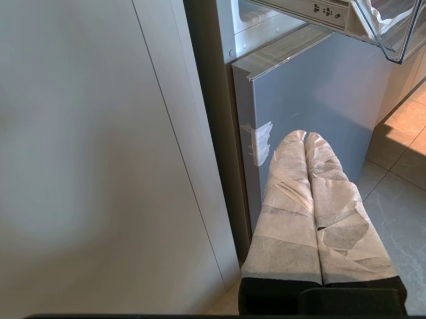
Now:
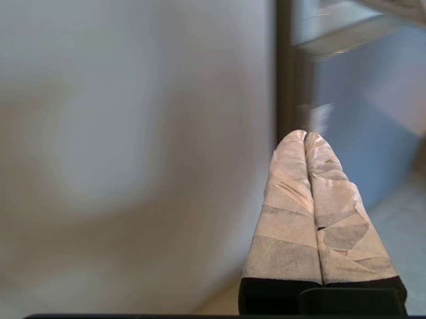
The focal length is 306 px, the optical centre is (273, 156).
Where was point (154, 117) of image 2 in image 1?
[62, 169]
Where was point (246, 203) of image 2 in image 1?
[199, 233]
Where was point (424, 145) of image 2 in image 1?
[377, 137]
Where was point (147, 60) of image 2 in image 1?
[36, 107]
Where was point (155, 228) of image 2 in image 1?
[93, 287]
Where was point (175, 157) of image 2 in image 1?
[101, 206]
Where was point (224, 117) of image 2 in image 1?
[154, 152]
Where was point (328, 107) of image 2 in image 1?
[268, 126]
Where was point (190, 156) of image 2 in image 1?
[120, 201]
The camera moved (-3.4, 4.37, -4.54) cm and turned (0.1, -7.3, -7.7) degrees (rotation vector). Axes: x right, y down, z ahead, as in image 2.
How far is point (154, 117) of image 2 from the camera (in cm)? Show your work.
In image 1: (62, 169)
Lens distortion: small
With the camera's turn undone = (62, 169) rotated by (-0.1, 7.3, 7.7) degrees = (115, 145)
Shift in x = 115 − 154 = -39 px
Pixels from centre = 115 − 273 = -158 px
Depth = (focal length × move right − pixels from centre × move ahead) ÷ shift = (306 × (-3.4) − (-158) × (-4.54)) ÷ (-39) = (-1040.4 − 717.32) ÷ (-39) = -1757.72 ÷ (-39) = 45.1 cm
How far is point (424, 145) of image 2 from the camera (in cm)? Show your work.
In image 1: (377, 137)
Lens distortion: small
With the camera's turn undone = (377, 137) rotated by (-0.1, 7.3, 7.7) degrees = (424, 154)
Shift in y = 154 − 145 = 9 px, too small to triangulate
Depth ≈ 145.9 cm
